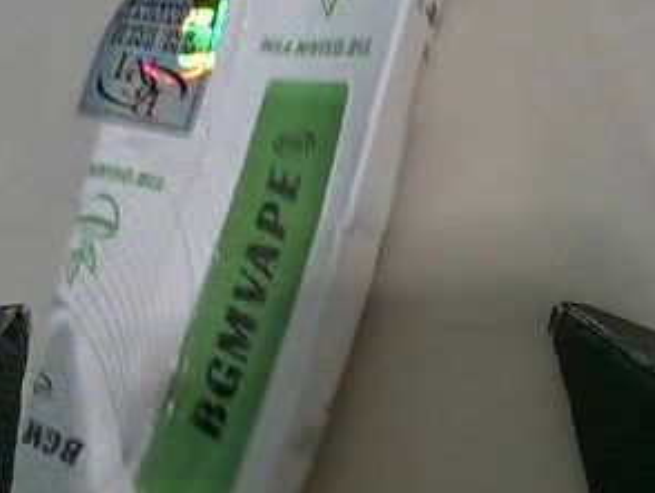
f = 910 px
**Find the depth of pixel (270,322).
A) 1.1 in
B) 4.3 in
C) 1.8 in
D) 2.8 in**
B)

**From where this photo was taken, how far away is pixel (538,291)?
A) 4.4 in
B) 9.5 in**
A)

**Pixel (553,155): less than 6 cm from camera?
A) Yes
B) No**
B)

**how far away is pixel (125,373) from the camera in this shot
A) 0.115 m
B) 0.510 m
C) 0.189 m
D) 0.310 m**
A)

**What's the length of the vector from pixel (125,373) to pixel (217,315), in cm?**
1.4 cm

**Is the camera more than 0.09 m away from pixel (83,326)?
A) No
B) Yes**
B)

